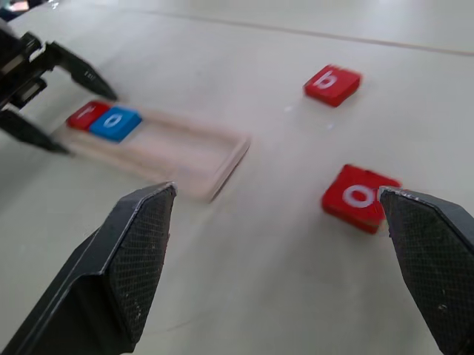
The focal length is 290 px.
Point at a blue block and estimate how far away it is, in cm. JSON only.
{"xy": [119, 121], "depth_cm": 23.5}
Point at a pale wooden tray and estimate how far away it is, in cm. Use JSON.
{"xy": [170, 148], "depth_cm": 21.0}
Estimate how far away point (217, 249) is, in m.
0.154
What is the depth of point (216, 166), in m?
0.189
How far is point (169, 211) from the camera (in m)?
0.097
